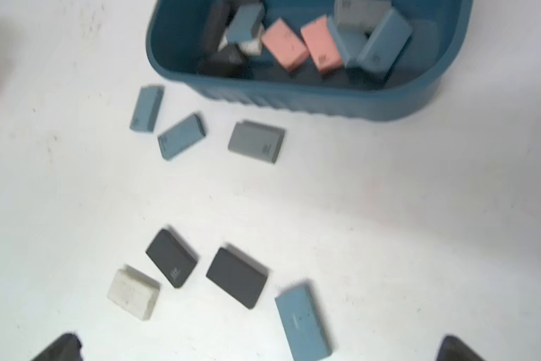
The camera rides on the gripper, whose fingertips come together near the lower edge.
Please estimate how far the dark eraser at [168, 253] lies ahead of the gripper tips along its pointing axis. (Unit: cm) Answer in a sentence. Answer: In the pointing direction, the distance still to close between the jaws and the dark eraser at [168, 253] is 17.4 centimetres.
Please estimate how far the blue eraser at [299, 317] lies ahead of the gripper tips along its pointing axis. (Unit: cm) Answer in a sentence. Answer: In the pointing direction, the distance still to close between the jaws and the blue eraser at [299, 317] is 11.2 centimetres.
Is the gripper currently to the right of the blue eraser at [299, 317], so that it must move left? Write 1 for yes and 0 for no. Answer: 0
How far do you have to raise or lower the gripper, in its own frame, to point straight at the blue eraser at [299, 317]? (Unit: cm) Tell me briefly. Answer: You'd move 11.8 centimetres down.
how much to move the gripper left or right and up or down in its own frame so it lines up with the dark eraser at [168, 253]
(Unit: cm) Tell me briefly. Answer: It's 7.2 centimetres left and 11.9 centimetres down.
